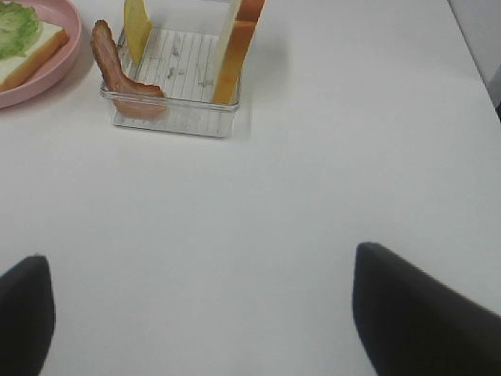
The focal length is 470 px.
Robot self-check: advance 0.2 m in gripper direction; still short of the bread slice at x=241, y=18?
yes

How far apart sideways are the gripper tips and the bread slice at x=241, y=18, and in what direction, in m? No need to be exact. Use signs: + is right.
0.05

